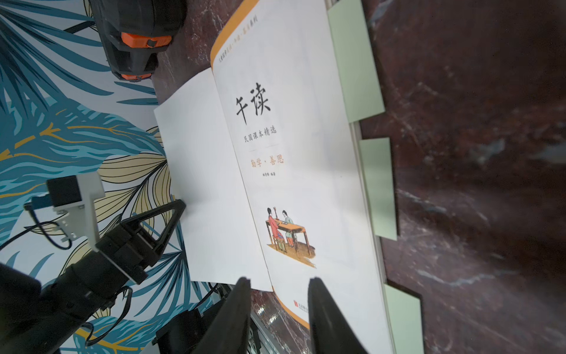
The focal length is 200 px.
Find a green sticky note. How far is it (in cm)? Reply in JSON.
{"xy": [350, 38], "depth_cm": 9.6}
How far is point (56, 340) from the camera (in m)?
0.208
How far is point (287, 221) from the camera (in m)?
0.178
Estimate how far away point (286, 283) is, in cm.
21.4
